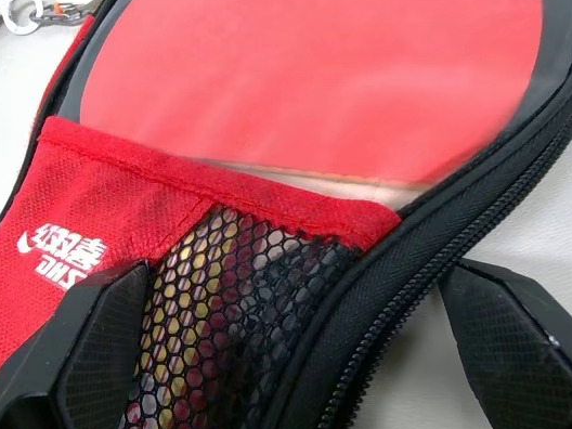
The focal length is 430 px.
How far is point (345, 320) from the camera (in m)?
0.081
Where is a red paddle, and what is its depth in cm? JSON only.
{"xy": [319, 72], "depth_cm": 12.0}
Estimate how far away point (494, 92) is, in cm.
10.0
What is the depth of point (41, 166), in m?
0.130
